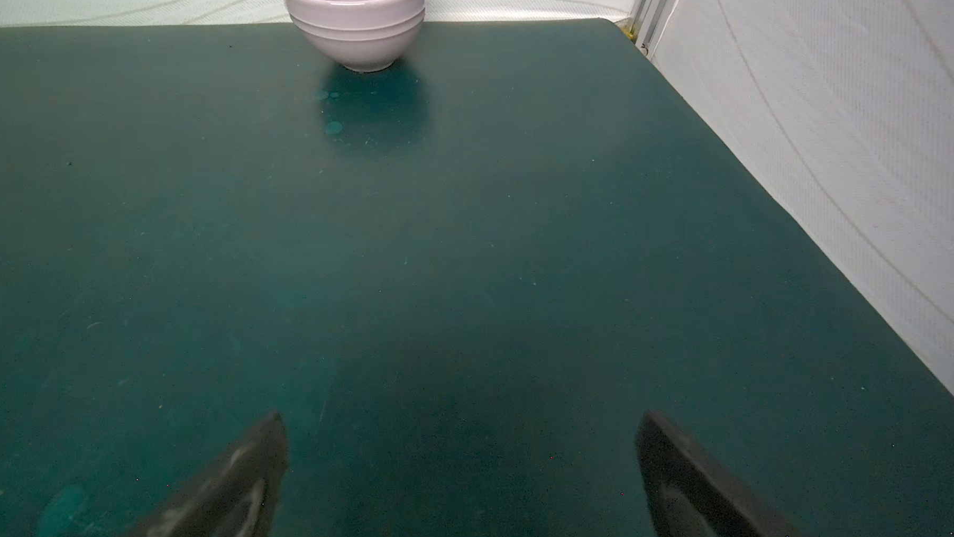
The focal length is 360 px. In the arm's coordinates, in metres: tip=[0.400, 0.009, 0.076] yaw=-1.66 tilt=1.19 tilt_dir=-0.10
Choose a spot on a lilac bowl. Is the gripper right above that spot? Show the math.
Lilac bowl: pixel (353, 6)
Spot straight below the gripper: (452, 486)
Error right in the image ≈ -0.081 m
Error up in the image ≈ 0.279 m
Image right, in the arm's axes = (cos(yaw), sin(yaw)) = (cos(-1.66), sin(-1.66)) = (-0.089, -0.996)
Image up, in the arm's axes = (-sin(yaw), cos(yaw)) = (0.996, -0.089)
Move = error right × image right + error up × image up = -0.081 × (-0.089, -0.996) + 0.279 × (0.996, -0.089) = (0.285, 0.056) m
Target = tip + move = (0.400, 0.009) + (0.285, 0.056) = (0.685, 0.065) m
Distance to move = √(0.285² + 0.056²) = 0.290 m
Lined up (within 0.02 m)? 0.290 ≥ 0.02, so no
